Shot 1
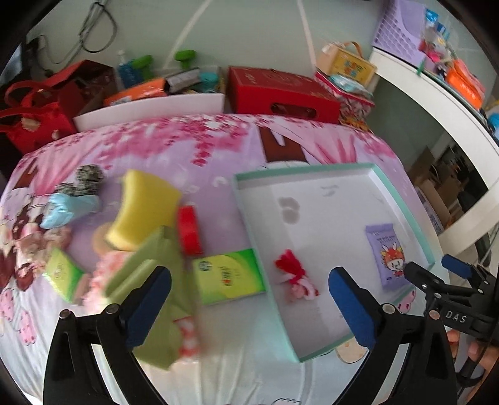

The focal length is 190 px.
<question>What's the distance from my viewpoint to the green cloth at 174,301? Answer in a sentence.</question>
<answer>Relative to the camera, the green cloth at 174,301 sits at a depth of 15.3 cm.</answer>
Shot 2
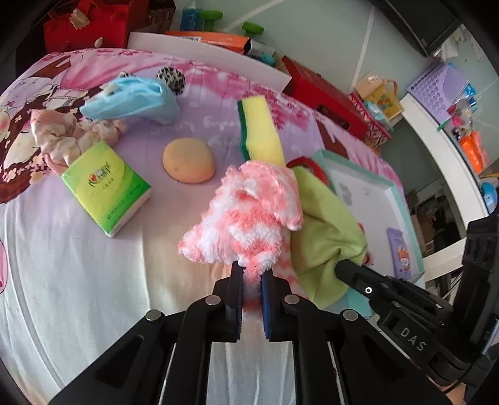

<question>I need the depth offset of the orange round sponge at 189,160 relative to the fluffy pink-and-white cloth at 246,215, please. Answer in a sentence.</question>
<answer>Behind the fluffy pink-and-white cloth at 246,215, at a greater camera distance, sits the orange round sponge at 189,160, by 4.9 cm.</answer>
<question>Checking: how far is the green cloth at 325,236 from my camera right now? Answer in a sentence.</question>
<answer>Relative to the camera, the green cloth at 325,236 sits at a depth of 14.4 cm.</answer>
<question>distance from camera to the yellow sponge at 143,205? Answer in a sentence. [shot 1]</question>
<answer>The range from the camera to the yellow sponge at 143,205 is 17.3 cm.</answer>
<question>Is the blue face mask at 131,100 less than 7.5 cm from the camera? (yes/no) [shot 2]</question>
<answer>no</answer>
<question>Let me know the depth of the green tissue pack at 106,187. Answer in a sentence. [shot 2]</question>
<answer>The distance between the lens and the green tissue pack at 106,187 is 10.4 cm.</answer>
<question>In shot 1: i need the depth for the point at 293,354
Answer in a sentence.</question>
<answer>Relative to the camera, the point at 293,354 sits at a depth of 13.6 cm.</answer>
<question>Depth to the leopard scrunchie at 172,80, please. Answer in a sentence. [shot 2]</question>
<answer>Looking through the camera, the leopard scrunchie at 172,80 is about 15.8 cm away.</answer>
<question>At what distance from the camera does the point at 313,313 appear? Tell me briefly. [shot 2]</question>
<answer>The scene depth at the point at 313,313 is 6.8 cm.</answer>
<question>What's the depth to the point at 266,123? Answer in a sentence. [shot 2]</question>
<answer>The estimated depth of the point at 266,123 from the camera is 15.1 cm.</answer>
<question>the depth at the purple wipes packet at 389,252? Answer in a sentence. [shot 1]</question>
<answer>The purple wipes packet at 389,252 appears at a camera distance of 22.0 cm.</answer>
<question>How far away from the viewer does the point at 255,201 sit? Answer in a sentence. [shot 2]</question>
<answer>The estimated depth of the point at 255,201 from the camera is 11.3 cm.</answer>
